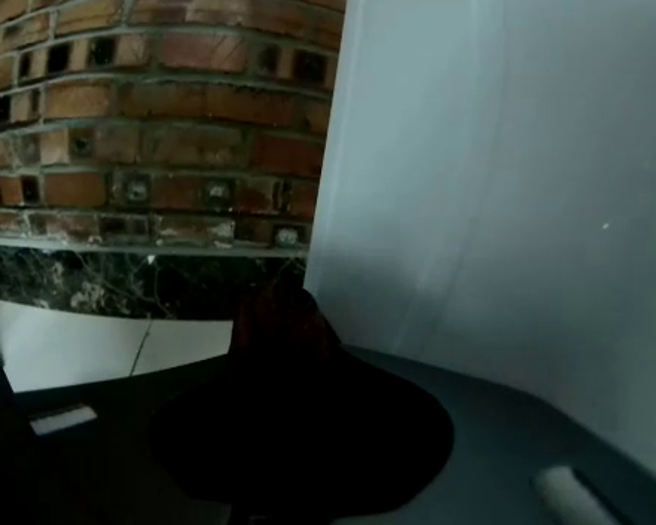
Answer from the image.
> depth check: the dark stone skirting at (122, 277) beyond the spot at (219, 66)? Answer in JSON.
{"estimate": true}
> The spot at (113, 195) or the spot at (155, 323), which one's closer? Answer in JSON.
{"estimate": "spot at (113, 195)"}
> Of the two, the spot at (220, 103) and the spot at (195, 217), which one is farther back? Answer in JSON.
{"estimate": "spot at (195, 217)"}
> Tell me the distance from the viewpoint to the spot at (253, 191). Give it in cm. Answer in JSON.
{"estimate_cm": 27.4}
> Can you tell how far the spot at (104, 203) is from the camera (cm)? Answer in JSON.
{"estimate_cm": 20.5}
